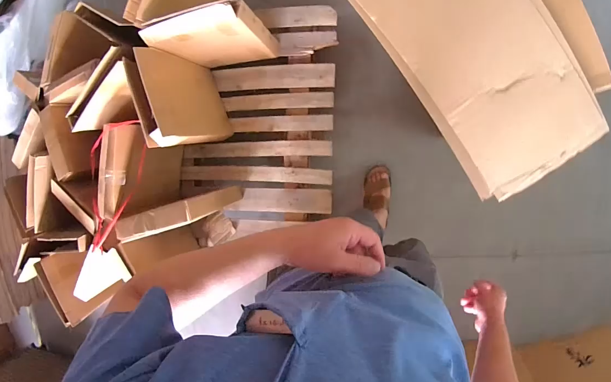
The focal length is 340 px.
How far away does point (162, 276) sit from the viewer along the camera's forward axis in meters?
0.390

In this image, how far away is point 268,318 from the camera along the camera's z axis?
28.7 cm

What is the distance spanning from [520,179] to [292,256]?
82.6 cm

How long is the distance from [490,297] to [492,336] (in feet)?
0.288

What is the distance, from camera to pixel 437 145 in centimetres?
134.5

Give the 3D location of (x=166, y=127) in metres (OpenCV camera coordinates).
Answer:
(-0.385, -0.175, 0.862)

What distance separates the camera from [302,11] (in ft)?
3.946

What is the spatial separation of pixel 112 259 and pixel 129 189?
23.1 cm

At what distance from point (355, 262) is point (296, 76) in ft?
3.245

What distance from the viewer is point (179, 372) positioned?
209 millimetres

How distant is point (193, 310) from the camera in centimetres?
41.0

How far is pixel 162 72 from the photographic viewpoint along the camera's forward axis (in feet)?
2.850

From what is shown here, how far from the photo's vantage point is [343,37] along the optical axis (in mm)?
1251

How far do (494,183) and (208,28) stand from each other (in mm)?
939

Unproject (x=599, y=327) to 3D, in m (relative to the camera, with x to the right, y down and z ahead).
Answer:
(1.409, 0.673, 1.078)

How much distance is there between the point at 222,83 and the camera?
1.273 metres

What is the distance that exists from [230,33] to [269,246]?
2.372 ft

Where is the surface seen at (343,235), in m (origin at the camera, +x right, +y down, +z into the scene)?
(0.047, 0.055, 0.418)
